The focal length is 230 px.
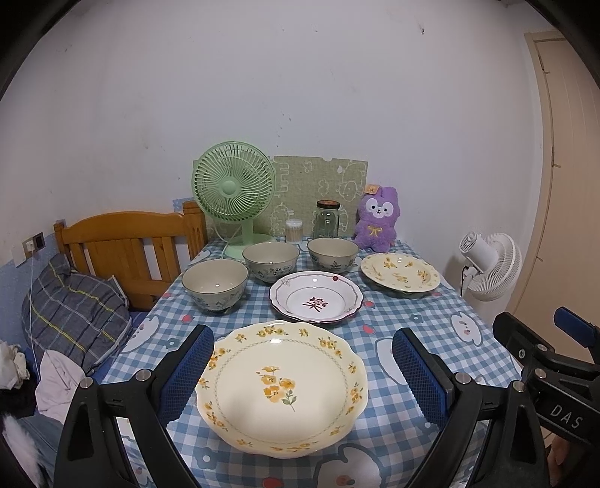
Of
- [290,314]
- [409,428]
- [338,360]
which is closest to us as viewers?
[409,428]

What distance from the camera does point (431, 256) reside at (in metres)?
0.870

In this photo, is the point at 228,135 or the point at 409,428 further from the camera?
the point at 228,135

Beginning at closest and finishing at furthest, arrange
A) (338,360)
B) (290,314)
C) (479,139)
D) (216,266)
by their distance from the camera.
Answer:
(338,360)
(290,314)
(216,266)
(479,139)

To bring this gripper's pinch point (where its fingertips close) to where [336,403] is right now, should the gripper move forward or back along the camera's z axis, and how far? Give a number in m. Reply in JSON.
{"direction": "forward", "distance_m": 0.112}

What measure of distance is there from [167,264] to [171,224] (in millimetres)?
176

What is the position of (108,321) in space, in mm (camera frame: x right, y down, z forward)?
(-742, 227, 625)

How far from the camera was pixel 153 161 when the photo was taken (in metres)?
0.658

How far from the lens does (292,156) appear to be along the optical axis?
695mm

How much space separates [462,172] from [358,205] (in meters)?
0.486

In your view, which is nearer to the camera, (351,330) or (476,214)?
(351,330)

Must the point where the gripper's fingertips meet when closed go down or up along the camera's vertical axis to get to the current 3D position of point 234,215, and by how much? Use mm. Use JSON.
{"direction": "up", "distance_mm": 154}

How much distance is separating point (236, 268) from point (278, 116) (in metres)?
0.518

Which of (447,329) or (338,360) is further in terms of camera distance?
(447,329)

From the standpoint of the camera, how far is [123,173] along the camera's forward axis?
657mm

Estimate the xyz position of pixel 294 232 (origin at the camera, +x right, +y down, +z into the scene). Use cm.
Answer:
(-2.5, -9.4, 72.5)

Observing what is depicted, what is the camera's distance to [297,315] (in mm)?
415

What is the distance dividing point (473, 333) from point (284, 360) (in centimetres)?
37.0

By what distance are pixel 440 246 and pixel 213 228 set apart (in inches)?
35.66

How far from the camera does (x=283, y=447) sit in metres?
0.178

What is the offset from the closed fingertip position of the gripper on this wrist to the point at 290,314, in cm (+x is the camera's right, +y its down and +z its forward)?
(-2.0, 5.1, 24.2)

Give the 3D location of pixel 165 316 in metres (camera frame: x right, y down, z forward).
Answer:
(-0.269, 0.106, 0.385)

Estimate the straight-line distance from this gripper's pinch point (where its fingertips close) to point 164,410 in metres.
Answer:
0.089

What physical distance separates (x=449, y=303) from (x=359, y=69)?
77.3cm

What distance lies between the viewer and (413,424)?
0.694 feet

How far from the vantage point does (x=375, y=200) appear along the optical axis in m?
0.699

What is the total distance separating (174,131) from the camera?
2.037 ft
